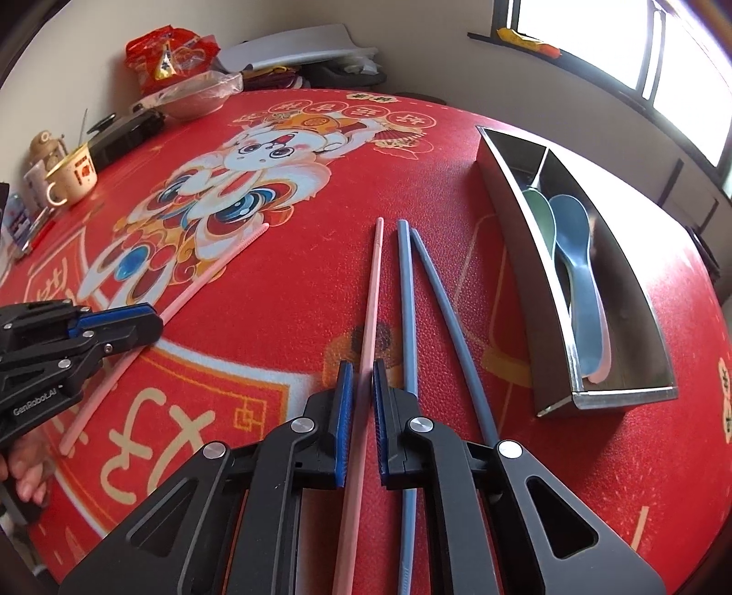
the steel tray at column 513, row 220 observed depth: 167 millimetres
range to the blue spoon at column 572, row 256: 148 millimetres
the spot at column 155, row 499 distance from viewpoint: 43 millimetres
the spot at column 412, row 446-the spot at column 201, row 424 closer to camera: The spot at column 412, row 446
the spot at column 397, row 197 rearward offset from the spot at column 272, row 277: 48 millimetres
range to the spot at column 186, row 372: 128 millimetres
the spot at column 546, row 361 distance from viewpoint: 112 millimetres
